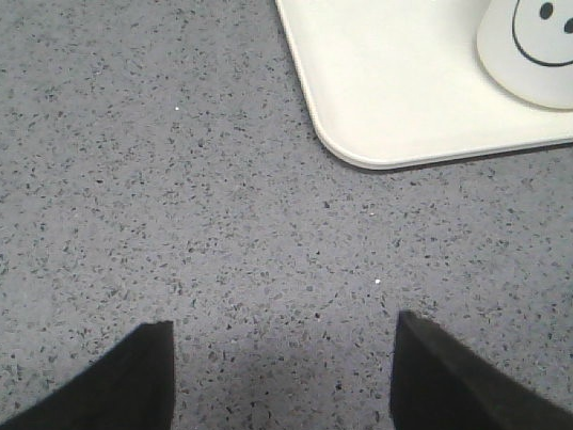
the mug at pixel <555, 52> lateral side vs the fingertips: Right.
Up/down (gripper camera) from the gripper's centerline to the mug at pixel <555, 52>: Up.
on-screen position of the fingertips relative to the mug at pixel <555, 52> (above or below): Below.
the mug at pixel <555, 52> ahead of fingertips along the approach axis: 18.5 cm.
